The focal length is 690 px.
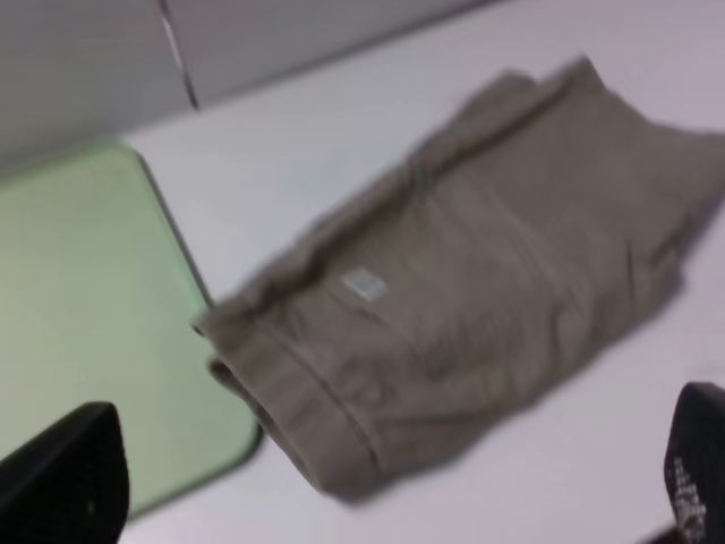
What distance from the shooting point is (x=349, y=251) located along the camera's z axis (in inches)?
22.96

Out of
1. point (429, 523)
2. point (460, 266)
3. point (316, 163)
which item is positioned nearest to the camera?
point (429, 523)

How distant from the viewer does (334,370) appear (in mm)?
478

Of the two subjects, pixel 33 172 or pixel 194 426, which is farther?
pixel 33 172

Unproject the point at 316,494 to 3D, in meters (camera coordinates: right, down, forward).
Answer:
(-0.033, 0.162, 0.497)

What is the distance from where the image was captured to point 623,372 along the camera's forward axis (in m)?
0.542

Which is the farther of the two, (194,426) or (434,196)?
(434,196)

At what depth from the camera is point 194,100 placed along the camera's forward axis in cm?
70.9

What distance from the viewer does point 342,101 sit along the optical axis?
72.6 cm

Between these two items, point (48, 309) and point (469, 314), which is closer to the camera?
point (469, 314)

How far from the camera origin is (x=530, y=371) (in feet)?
1.692

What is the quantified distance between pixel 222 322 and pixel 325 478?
137 millimetres

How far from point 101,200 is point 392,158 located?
28.1 cm

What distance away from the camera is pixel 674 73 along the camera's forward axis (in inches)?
28.63

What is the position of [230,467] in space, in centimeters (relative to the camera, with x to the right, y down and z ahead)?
(-9.6, 14.6, 50.7)

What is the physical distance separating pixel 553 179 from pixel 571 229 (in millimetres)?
67

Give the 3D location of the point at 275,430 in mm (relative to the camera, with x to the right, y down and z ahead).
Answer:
(-64, 119, 509)

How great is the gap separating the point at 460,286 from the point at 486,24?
0.385m

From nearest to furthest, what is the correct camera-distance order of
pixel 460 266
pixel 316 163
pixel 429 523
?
pixel 429 523
pixel 460 266
pixel 316 163

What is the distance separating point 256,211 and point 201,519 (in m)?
0.279

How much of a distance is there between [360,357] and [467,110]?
1.040ft

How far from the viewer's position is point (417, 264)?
1.910 feet

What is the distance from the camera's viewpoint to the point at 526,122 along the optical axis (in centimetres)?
66.0
